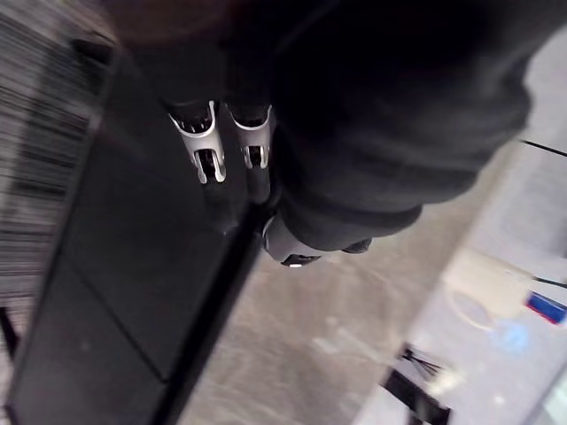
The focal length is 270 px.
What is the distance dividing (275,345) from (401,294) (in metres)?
0.114

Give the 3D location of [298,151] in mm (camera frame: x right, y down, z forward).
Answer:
(1, -16, 63)

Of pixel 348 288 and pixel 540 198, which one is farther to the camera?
pixel 540 198

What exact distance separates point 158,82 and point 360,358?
0.679 ft

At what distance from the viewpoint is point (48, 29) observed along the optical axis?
0.484m

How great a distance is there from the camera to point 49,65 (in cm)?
51.1

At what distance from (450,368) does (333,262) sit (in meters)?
0.476

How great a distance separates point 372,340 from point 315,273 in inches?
2.50

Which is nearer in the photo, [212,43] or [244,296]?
[212,43]

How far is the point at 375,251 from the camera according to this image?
199mm

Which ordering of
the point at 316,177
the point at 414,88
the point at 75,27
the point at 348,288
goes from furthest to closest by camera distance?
the point at 75,27 > the point at 348,288 > the point at 316,177 > the point at 414,88

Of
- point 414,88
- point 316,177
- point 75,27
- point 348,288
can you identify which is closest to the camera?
point 414,88

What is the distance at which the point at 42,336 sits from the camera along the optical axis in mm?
389

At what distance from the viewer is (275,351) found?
22.7 centimetres

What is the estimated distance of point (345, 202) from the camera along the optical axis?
6.7 centimetres

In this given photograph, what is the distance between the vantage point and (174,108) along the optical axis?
0.089 m

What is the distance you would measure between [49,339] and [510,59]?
54.7 centimetres

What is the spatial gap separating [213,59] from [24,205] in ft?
2.557

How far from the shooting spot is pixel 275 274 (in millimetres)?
232

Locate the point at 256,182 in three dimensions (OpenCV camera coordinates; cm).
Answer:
(-1.9, -2.0, 14.2)

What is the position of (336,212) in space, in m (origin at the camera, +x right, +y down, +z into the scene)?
(0.012, -0.002, 0.071)

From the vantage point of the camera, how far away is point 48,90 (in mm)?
528

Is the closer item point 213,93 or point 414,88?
point 414,88
